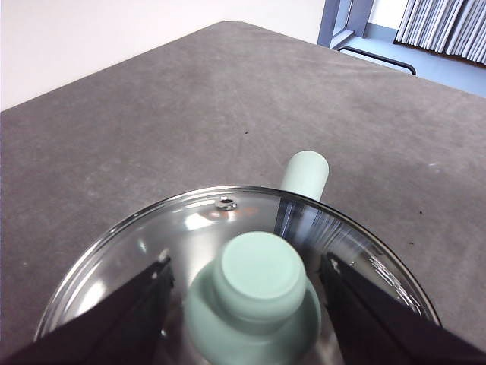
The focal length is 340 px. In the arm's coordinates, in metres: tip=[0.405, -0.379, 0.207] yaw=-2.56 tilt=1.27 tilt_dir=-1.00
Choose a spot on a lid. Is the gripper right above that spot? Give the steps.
Lid: pixel (190, 224)
Spot straight below the gripper: (248, 252)
Gap right in the image ~ -0.030 m
Gap up in the image ~ 0.040 m
Image right, in the arm's axes = (cos(yaw), sin(yaw)) = (cos(-2.56), sin(-2.56)) = (-0.836, -0.549)
Image up, in the arm's axes = (-sin(yaw), cos(yaw)) = (0.549, -0.836)
Move = gap right * image right + gap up * image up = -0.030 * (-0.836, -0.549) + 0.040 * (0.549, -0.836) = (0.047, -0.017) m
Goal = tip + move = (0.405, -0.379) + (0.047, -0.017) = (0.452, -0.396) m
Distance to move = sqrt(0.047**2 + (-0.017)**2) = 0.050 m
Lined up (within 0.02 m)? 0.050 >= 0.02, so no
